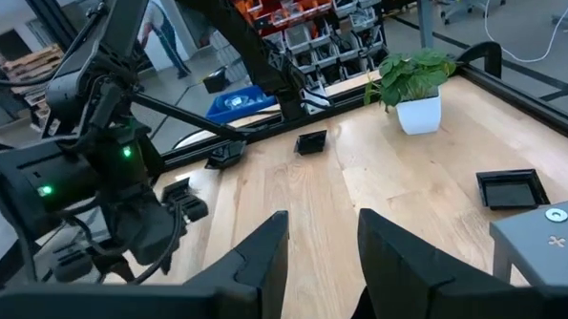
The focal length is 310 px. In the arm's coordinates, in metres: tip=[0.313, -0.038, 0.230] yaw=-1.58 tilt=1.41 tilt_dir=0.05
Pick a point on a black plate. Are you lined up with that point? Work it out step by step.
Black plate: pixel (513, 190)
Going straight down, the gripper lands: below the picture
Offset right in the picture ≈ 0.198 m
Offset up in the picture ≈ 0.223 m
Picture right, in the arm's axes = (cos(yaw), sin(yaw)) = (cos(-1.58), sin(-1.58)) = (-0.009, -1.000)
Picture up, in the arm's axes = (-sin(yaw), cos(yaw)) = (1.000, -0.009)
Move = offset right · picture right + offset up · picture up = 0.198 · (-0.009, -1.000) + 0.223 · (1.000, -0.009) = (0.221, -0.200) m
Target = tip + move = (0.313, -0.038) + (0.221, -0.200) = (0.534, -0.238) m
Distance to move = √(0.221² + (-0.200)²) = 0.298 m
Lined up (within 0.02 m)? 0.298 ≥ 0.02, so no
